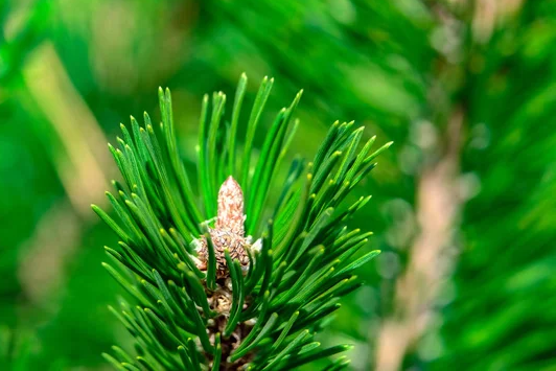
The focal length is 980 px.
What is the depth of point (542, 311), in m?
0.306
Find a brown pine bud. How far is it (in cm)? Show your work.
Location: (227, 230)
Endpoints: (219, 277), (233, 178)
Apparent size = √((233 - 219)² + (277 - 178)²) = 100 px
True size ≈ 2.4 cm
Distance = focal length × true size / apparent size = 980 × 2.4 / 100 = 23.5 cm
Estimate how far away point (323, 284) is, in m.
0.222
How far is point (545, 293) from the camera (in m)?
0.305
